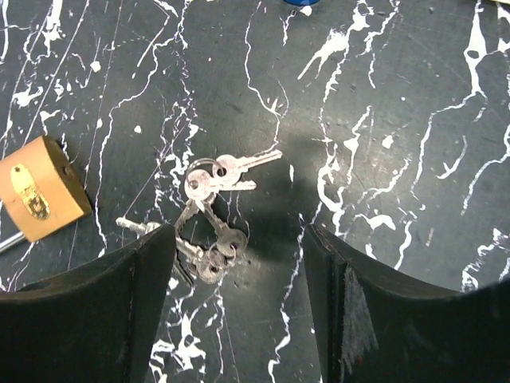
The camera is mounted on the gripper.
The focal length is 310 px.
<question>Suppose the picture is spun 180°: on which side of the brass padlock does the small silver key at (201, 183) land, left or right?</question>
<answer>left</answer>
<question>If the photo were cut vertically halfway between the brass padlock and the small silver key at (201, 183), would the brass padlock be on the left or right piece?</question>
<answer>left</answer>
